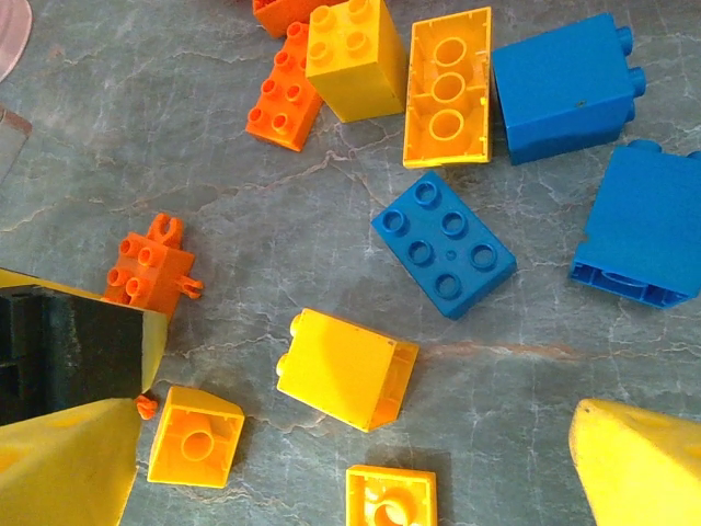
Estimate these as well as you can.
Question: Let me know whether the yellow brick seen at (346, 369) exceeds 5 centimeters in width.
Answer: no

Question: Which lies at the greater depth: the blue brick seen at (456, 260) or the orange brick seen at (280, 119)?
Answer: the orange brick

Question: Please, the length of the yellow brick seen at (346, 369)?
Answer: approx. 4.7 centimeters

